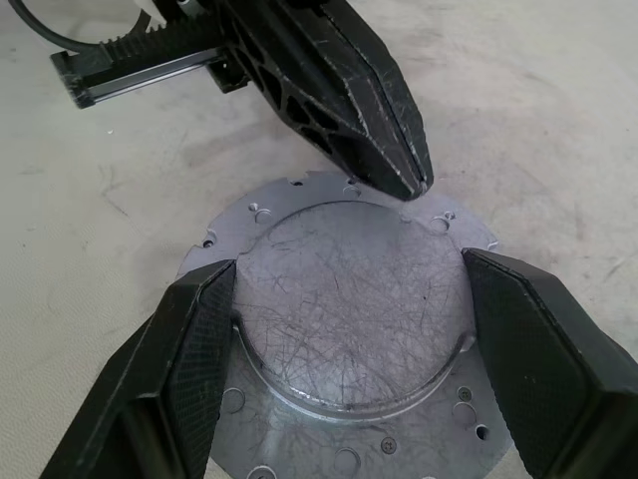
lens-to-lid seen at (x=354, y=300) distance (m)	0.098
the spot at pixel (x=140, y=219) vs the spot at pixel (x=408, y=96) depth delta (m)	0.049
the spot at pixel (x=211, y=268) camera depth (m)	0.093
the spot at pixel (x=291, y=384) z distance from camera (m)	0.087
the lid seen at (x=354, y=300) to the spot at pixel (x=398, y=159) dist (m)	0.036
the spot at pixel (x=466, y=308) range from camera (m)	0.097
